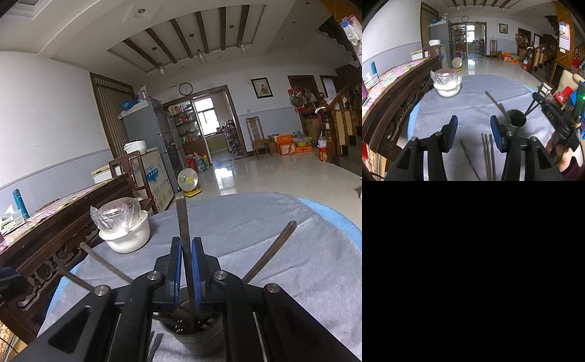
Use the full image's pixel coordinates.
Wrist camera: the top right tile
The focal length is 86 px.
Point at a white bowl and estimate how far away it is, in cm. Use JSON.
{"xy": [447, 86], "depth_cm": 45.4}
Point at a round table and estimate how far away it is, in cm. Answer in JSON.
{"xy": [501, 86], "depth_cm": 61.4}
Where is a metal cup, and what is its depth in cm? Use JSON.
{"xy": [516, 120], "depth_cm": 29.2}
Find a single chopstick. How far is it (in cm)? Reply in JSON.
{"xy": [467, 156], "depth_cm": 24.2}
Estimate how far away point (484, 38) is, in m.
3.731
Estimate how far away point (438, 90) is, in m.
0.483
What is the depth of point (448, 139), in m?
0.073
